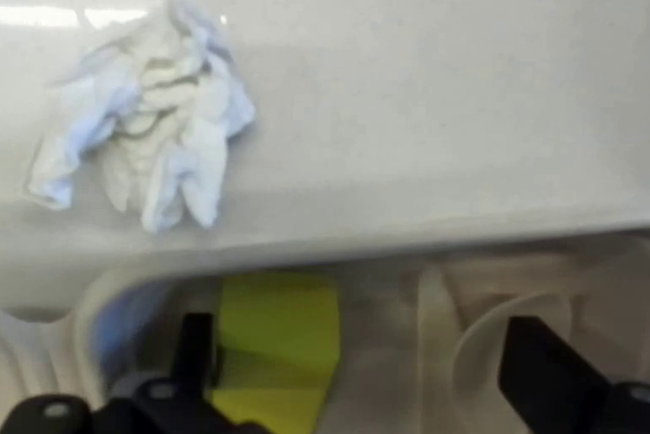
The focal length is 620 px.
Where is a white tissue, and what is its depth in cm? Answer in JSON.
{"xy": [152, 97], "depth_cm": 12.8}
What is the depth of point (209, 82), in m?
0.127
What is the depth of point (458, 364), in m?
0.168
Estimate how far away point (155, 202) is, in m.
0.127
